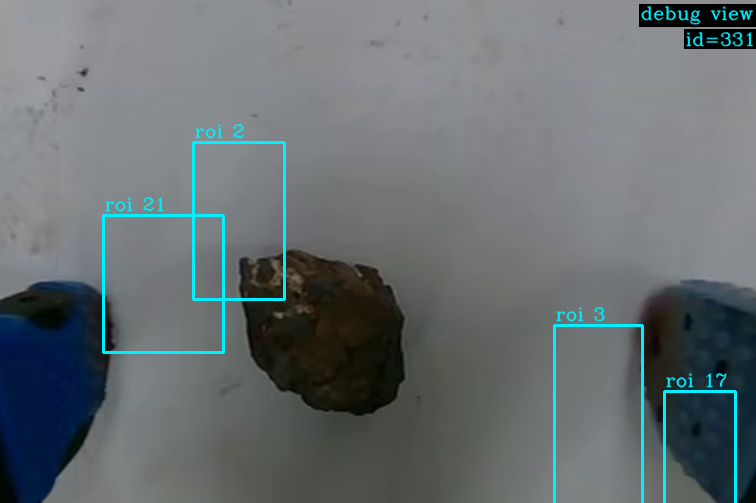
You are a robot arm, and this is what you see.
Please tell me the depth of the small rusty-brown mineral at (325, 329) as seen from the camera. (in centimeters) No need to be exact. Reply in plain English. Looks like 10 cm.
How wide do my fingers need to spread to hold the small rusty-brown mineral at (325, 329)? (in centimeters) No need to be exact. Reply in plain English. roughly 2 cm
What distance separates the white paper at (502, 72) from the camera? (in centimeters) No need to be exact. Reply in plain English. 10 cm or so.
